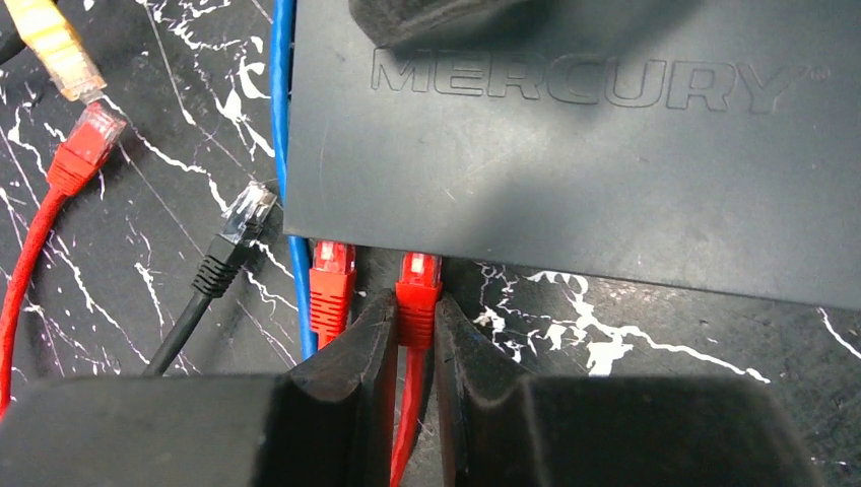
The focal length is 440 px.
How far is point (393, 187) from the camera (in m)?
0.124
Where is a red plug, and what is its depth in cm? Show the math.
Pixel: (333, 271)
Edge pixels: (310, 293), (351, 299)
Size in the image = sqrt((351 - 310)^2 + (299 - 293)^2) = 41 px
Real size: about 1.3 cm
Distance from the camera = focal length * real size / size in the image = 440 * 1.3 / 41 = 14.0 cm
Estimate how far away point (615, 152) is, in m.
0.111
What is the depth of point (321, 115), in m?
0.125
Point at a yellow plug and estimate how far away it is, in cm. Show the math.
Pixel: (46, 30)
Edge pixels: (39, 58), (75, 32)
Size in the image = sqrt((75 - 39)^2 + (58 - 32)^2) = 44 px
Real size: about 1.3 cm
Distance from the camera = focal length * real size / size in the image = 440 * 1.3 / 44 = 13.0 cm
